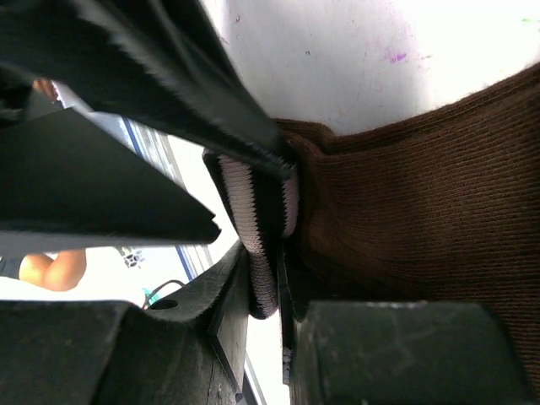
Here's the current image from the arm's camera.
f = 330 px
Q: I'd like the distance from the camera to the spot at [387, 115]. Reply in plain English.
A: From where the picture was taken, the spot at [387, 115] is about 8.3 cm away.
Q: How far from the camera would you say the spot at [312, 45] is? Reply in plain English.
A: The camera sees the spot at [312, 45] at a depth of 9.3 cm.
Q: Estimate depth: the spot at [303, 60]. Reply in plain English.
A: Looking through the camera, the spot at [303, 60] is about 9.8 cm away.
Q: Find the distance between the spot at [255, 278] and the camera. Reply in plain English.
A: The camera sees the spot at [255, 278] at a depth of 12.8 cm.
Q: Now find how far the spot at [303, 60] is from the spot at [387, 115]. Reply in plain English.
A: distance from the spot at [387, 115] to the spot at [303, 60] is roughly 3.2 cm
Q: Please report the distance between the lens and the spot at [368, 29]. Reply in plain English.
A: The spot at [368, 29] sits 7.8 cm from the camera.
